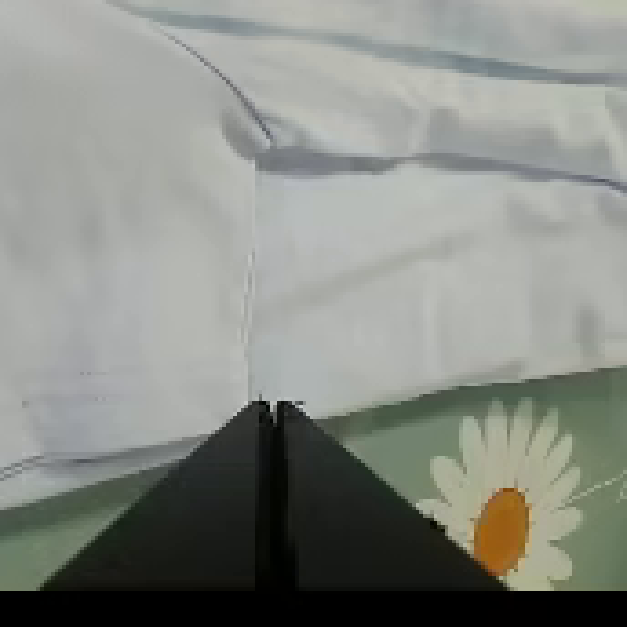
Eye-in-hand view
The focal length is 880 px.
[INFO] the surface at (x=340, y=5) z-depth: 11.8 inches
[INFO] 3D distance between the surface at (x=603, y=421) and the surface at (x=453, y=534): 4.5 inches
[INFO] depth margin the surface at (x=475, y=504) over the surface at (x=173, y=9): 4.6 inches
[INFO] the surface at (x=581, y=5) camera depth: 15.2 inches
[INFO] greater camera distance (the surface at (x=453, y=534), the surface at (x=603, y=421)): The surface at (x=603, y=421)
